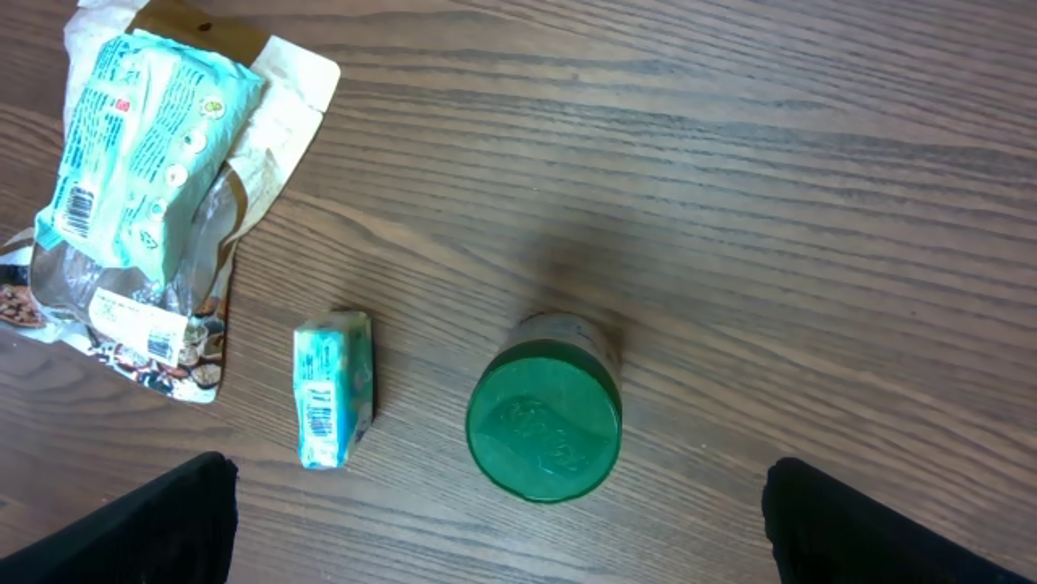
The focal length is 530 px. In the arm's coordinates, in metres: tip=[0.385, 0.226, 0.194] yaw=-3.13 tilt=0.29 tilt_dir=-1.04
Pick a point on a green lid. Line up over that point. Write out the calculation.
Green lid: at (545, 416)
Going straight down, the gripper lands at: (568, 288)
Gap right in the picture ≈ -0.004 m
Gap up in the picture ≈ -0.039 m
Picture right, in the arm's axes = (cos(yaw), sin(yaw)) = (cos(-3.13), sin(-3.13)) = (-1.000, -0.012)
Picture up, in the arm's axes = (-sin(yaw), cos(yaw)) = (0.012, -1.000)
Move = gap right × picture right + gap up × picture up = -0.004 × (-1.000, -0.012) + (-0.039) × (0.012, -1.000) = (0.004, 0.039) m
Target = tip + move = (0.385, 0.226) + (0.004, 0.039) = (0.389, 0.265) m
Length of the move = √(0.004² + 0.039²) = 0.039 m
Lined up before the move (within 0.02 m)? 0.039 ≥ 0.02, so no
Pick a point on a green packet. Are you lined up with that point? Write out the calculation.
Green packet: at (332, 375)
Going straight down, the gripper lands at: (568, 288)
Gap right in the picture ≈ -0.115 m
Gap up in the picture ≈ -0.040 m
Picture right, in the arm's axes = (cos(yaw), sin(yaw)) = (cos(-3.13), sin(-3.13)) = (-1.000, -0.012)
Picture up, in the arm's axes = (-sin(yaw), cos(yaw)) = (0.012, -1.000)
Move = gap right × picture right + gap up × picture up = -0.115 × (-1.000, -0.012) + (-0.040) × (0.012, -1.000) = (0.115, 0.041) m
Target = tip + move = (0.385, 0.226) + (0.115, 0.041) = (0.500, 0.267) m
Length of the move = √(0.115² + 0.041²) = 0.122 m
Lined up (within 0.02 m)? 0.122 ≥ 0.02, so no
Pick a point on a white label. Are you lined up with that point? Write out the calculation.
White label: at (146, 326)
Going straight down, the gripper lands at: (568, 288)
Gap right in the picture ≈ -0.238 m
Gap up in the picture ≈ -0.024 m
Picture right, in the arm's axes = (cos(yaw), sin(yaw)) = (cos(-3.13), sin(-3.13)) = (-1.000, -0.012)
Picture up, in the arm's axes = (-sin(yaw), cos(yaw)) = (0.012, -1.000)
Move = gap right × picture right + gap up × picture up = -0.238 × (-1.000, -0.012) + (-0.024) × (0.012, -1.000) = (0.238, 0.027) m
Target = tip + move = (0.385, 0.226) + (0.238, 0.027) = (0.623, 0.253) m
Length of the move = √(0.238² + 0.027²) = 0.240 m
Lined up (within 0.02 m)? 0.240 ≥ 0.02, so no
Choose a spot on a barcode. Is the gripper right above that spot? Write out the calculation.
Barcode: at (76, 211)
Going straight down, the gripper lands at: (568, 288)
Gap right in the picture ≈ -0.245 m
Gap up in the picture ≈ 0.042 m
Picture right, in the arm's axes = (cos(yaw), sin(yaw)) = (cos(-3.13), sin(-3.13)) = (-1.000, -0.012)
Picture up, in the arm's axes = (-sin(yaw), cos(yaw)) = (0.012, -1.000)
Move = gap right × picture right + gap up × picture up = -0.245 × (-1.000, -0.012) + 0.042 × (0.012, -1.000) = (0.246, -0.039) m
Target = tip + move = (0.385, 0.226) + (0.246, -0.039) = (0.631, 0.187) m
Length of the move = √(0.246² + (-0.039)²) = 0.249 m
Lined up (within 0.02 m)? 0.249 ≥ 0.02, so no
